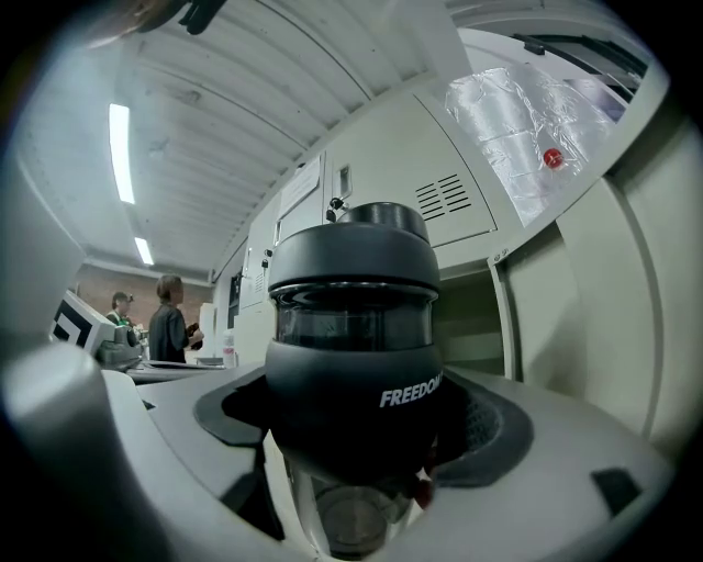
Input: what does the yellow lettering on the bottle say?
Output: the lettering is actually white, not yellow, and the part you can see reads "freedom".
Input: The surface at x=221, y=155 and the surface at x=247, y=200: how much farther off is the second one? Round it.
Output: ~27 in
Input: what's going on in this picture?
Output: a gripper is up close to a dark bottle, with pale metal lockers right behind it. a couple of people are in the background on the left, under a ridged white ceiling with strip lights.
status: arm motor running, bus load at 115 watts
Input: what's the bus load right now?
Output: the bus load is at 115 watts.
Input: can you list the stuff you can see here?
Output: there's a dark bottle, some pale metal lockers with keys, a shiny silver sheet with a red spot, ceiling lights, a black and white marker and two people in the background.
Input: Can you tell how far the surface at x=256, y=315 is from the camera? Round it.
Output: ~21 in
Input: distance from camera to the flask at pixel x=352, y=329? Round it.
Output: ~3 in
